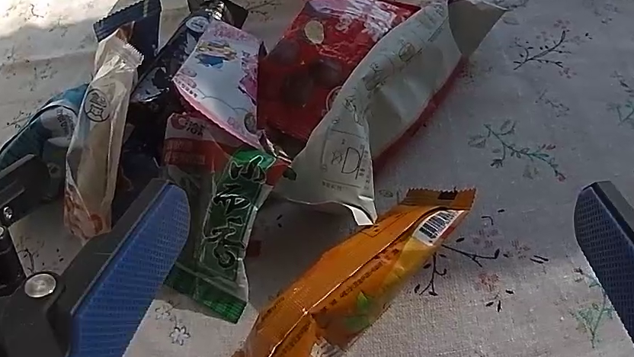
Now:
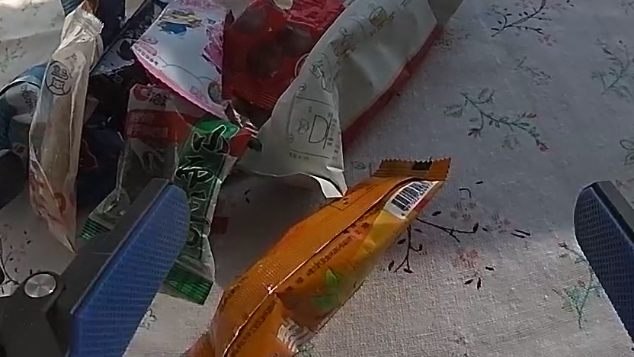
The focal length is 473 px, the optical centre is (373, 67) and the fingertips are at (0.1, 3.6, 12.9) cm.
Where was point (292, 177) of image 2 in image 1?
[325, 205]
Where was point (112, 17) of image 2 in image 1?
[146, 44]
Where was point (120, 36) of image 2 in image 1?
[155, 64]
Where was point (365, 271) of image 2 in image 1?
[393, 294]
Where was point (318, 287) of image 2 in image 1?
[350, 308]
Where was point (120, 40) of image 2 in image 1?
[155, 68]
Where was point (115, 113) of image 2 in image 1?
[151, 139]
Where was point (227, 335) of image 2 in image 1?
[263, 352]
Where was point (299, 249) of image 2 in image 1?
[332, 273]
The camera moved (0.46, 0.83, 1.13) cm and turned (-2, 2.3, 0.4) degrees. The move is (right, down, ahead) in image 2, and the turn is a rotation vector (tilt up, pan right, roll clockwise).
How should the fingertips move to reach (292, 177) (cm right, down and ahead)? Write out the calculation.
Match in image 1: (325, 205)
Lens distortion: too large to triangulate
Depth ≈ 18.0 cm
Right of the camera ≈ -3.2 cm
Down from the camera ≈ 4.3 cm
From the fingertips = (right, down, depth) - fingertips = (-3.2, 4.3, 18.0) - (0.1, 3.6, 12.9) = (-3.3, 0.7, 5.1) cm
Between the fingers? no
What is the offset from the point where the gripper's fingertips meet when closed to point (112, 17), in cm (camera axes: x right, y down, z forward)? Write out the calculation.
Match in image 1: (146, 44)
Lens distortion: too large to triangulate
Depth ≈ 24.2 cm
Right of the camera ≈ -15.1 cm
Down from the camera ≈ -2.9 cm
From the fingertips = (right, down, depth) - fingertips = (-15.1, -2.9, 24.2) - (0.1, 3.6, 12.9) = (-15.2, -6.5, 11.3) cm
Between the fingers? no
